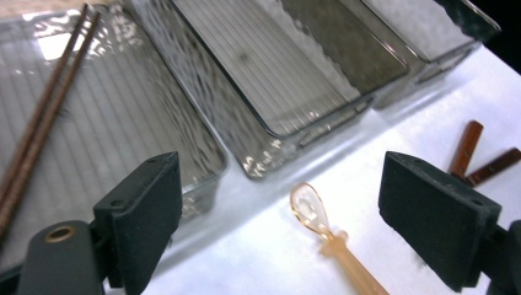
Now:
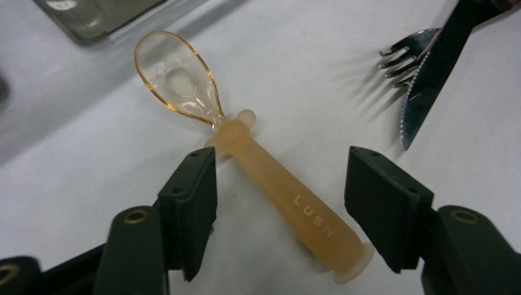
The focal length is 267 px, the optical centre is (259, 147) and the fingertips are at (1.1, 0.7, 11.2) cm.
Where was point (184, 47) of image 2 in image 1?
[307, 187]
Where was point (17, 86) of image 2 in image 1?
[218, 198]
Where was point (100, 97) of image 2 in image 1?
[260, 210]
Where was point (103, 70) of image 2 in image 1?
[262, 194]
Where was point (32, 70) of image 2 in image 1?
[225, 190]
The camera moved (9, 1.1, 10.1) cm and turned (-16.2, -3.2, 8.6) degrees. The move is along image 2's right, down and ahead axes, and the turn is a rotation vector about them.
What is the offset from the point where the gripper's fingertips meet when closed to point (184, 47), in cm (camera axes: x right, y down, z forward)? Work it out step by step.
Same point in image 1: (307, 187)
Lens distortion: small
Without the rotation = (307, 187) rotated by (16.2, 3.2, -8.6) degrees = (323, 102)
Shift in x = 323 − 184 = 139 px
Pixels from centre = 323 − 259 = 64 px
Depth = (focal length × move right − pixels from centre × move ahead) / shift = (267 × 9 − 64 × 10.1) / 139 = (2403 − 646.4) / 139 = 1756.6 / 139 = 12.6 cm
Right of the camera = (x − centre x) × depth / focal length = (184 − 259) × 12.6 / 267 = -3.5 cm
Down from the camera = (y − centre y) × depth / focal length = (47 − 147) × 12.6 / 267 = -4.7 cm
Offset = (right, down, depth) − fingertips = (-3.5, -4.7, 12.6) − (1.1, 0.7, 11.2) = (-4.6, -5.4, 1.4) cm
Between the fingers? no
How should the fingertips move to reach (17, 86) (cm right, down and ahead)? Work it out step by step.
Same point in image 1: (218, 198)
Lens distortion: small
Without the rotation = (218, 198) rotated by (16.2, 3.2, -8.6) degrees = (236, 126)
Shift in x = 236 − 17 = 219 px
Pixels from centre = 236 − 259 = -23 px
Depth = (focal length × move right − pixels from centre × move ahead) / shift = (267 × 9 − (-23) × 10.1) / 219 = (2403 − (-232.3)) / 219 = 2635.3 / 219 = 12.0 cm
Right of the camera = (x − centre x) × depth / focal length = (17 − 259) × 12.0 / 267 = -10.9 cm
Down from the camera = (y − centre y) × depth / focal length = (86 − 147) × 12.0 / 267 = -2.7 cm
Offset = (right, down, depth) − fingertips = (-10.9, -2.7, 12.0) − (1.1, 0.7, 11.2) = (-12.0, -3.4, 0.8) cm
Between the fingers? no
